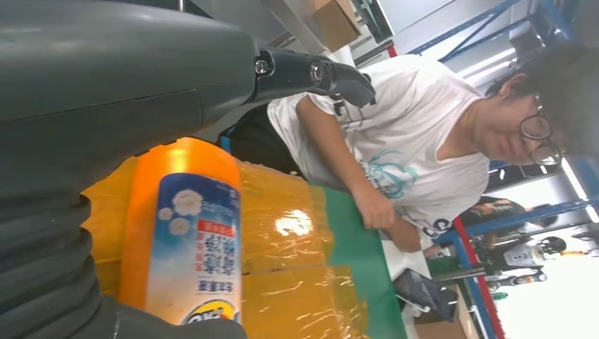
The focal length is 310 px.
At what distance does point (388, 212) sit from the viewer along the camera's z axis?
0.754m

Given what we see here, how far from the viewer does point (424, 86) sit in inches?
28.99

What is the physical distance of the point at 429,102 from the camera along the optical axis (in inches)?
29.50

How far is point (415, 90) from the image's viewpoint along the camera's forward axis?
739mm

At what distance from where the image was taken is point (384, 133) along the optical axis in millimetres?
804

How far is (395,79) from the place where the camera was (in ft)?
2.408

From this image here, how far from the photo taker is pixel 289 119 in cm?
80.1

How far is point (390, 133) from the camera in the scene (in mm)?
801
